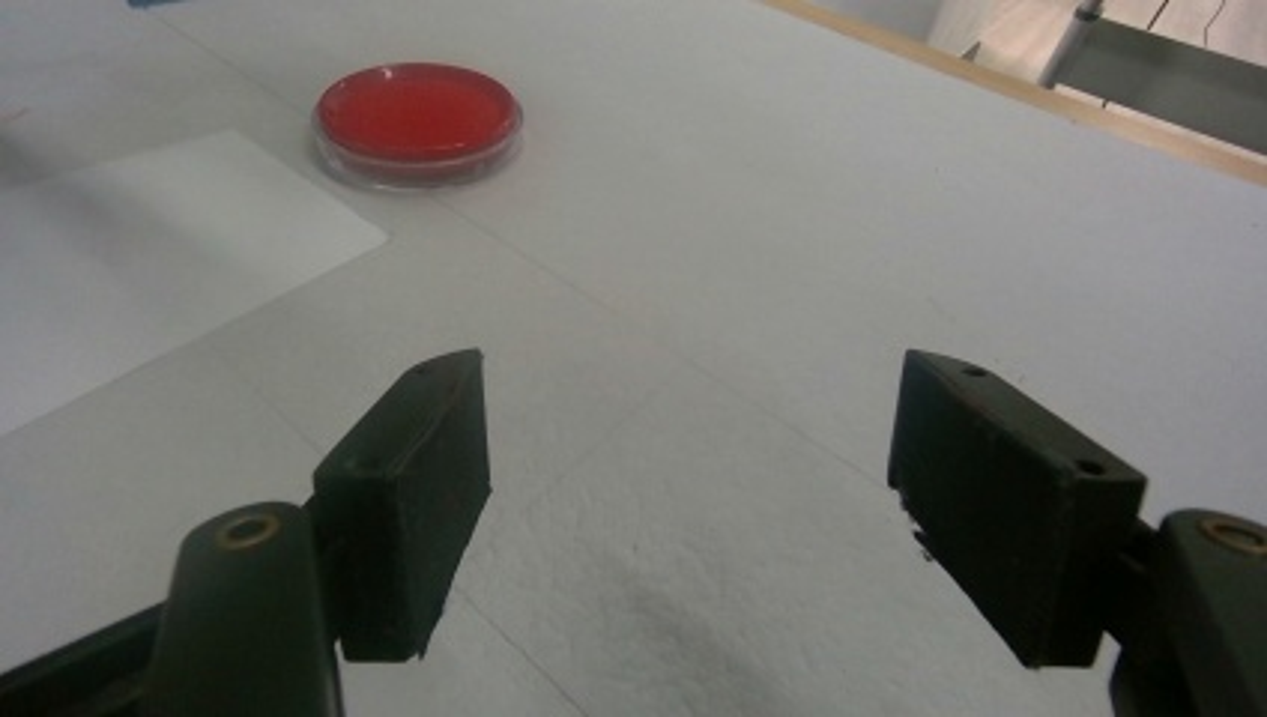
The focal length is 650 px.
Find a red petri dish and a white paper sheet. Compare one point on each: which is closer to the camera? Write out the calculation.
Red petri dish: at (416, 120), depth ≈ 24.9 cm
White paper sheet: at (159, 240), depth ≈ 20.6 cm
Compare the depths: 20.6 < 24.9
Closer: white paper sheet
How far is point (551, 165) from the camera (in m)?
0.262
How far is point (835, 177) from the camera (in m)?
0.280
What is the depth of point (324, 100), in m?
0.249
